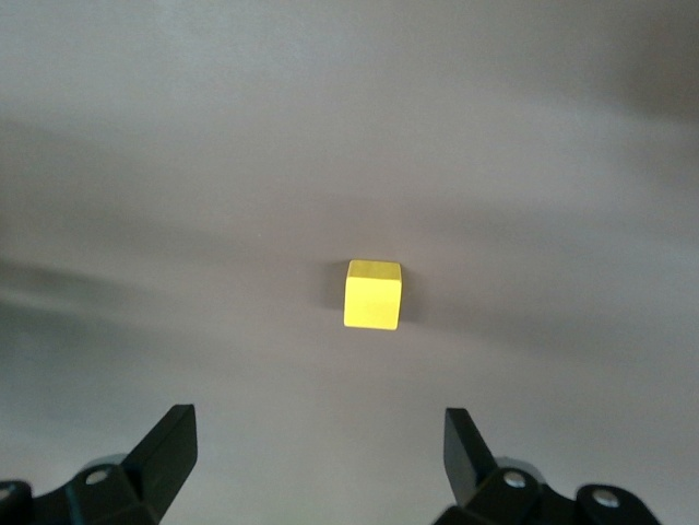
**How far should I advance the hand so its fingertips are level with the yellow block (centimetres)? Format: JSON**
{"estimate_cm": 21.2}

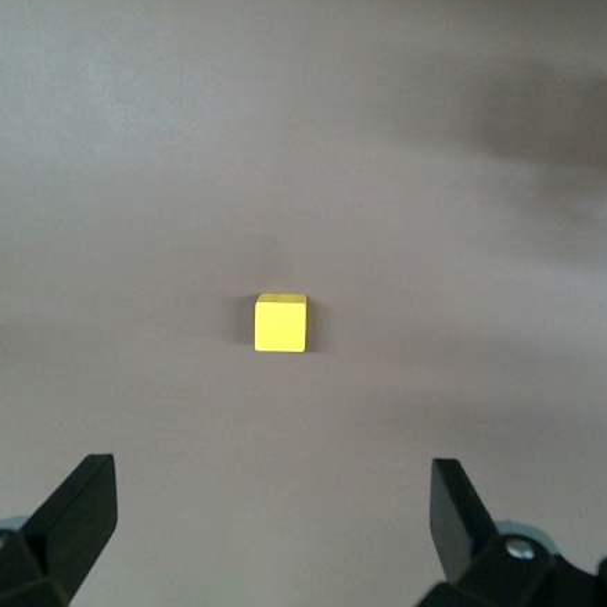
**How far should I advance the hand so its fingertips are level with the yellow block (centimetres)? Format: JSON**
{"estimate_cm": 36.0}

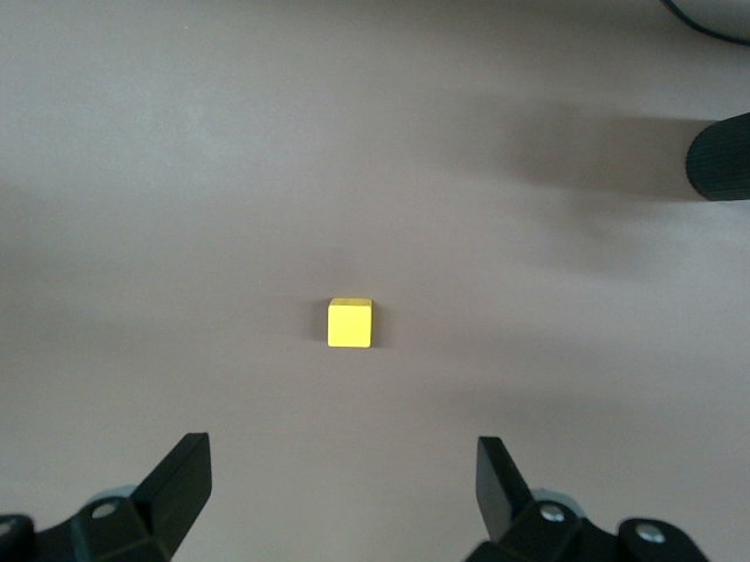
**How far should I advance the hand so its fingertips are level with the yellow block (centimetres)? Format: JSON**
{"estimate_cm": 36.0}

